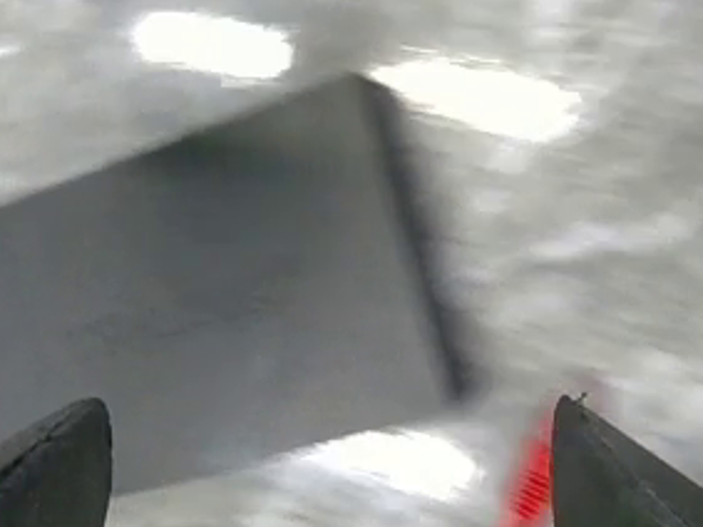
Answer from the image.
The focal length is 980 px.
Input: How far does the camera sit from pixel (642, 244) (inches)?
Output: 10.7
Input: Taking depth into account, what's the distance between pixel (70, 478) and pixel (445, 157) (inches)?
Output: 7.2
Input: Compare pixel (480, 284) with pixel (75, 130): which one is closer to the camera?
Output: pixel (480, 284)
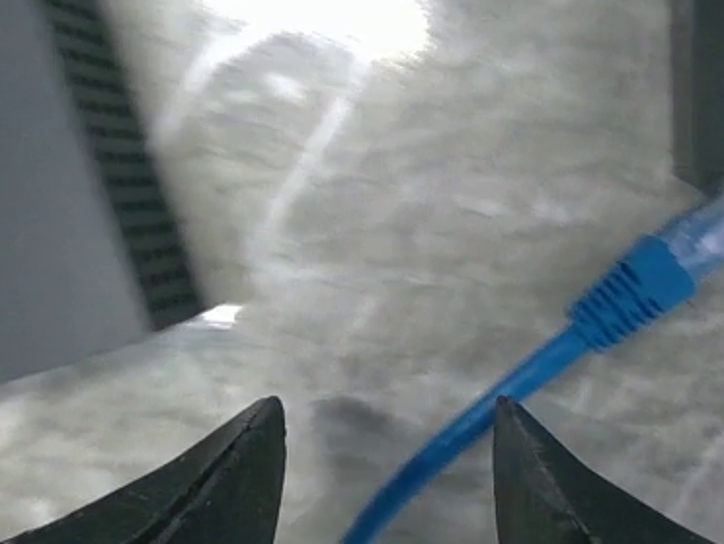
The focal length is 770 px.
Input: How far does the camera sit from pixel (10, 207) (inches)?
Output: 6.0
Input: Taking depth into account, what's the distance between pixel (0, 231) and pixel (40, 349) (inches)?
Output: 1.0
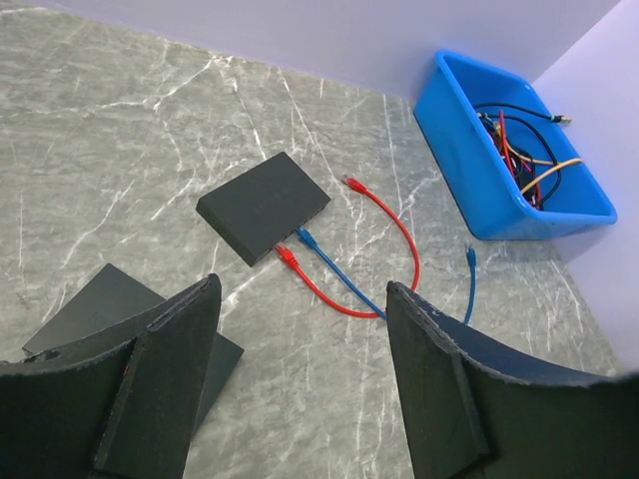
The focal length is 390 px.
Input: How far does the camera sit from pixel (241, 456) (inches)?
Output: 14.5
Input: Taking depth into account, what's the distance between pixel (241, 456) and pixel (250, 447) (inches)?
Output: 0.4
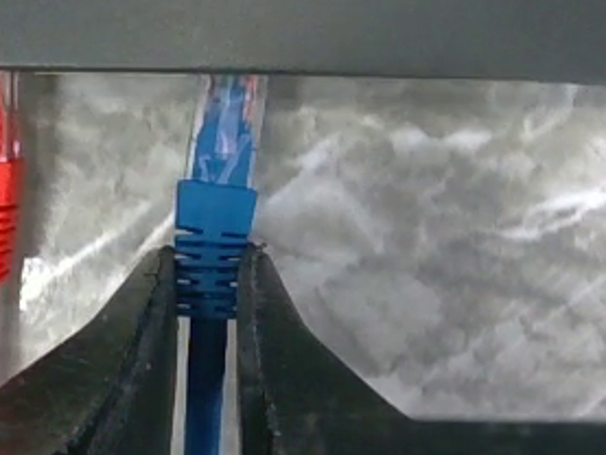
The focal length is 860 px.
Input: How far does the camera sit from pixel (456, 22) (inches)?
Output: 5.1
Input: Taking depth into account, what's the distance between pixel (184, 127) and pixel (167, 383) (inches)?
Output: 2.1
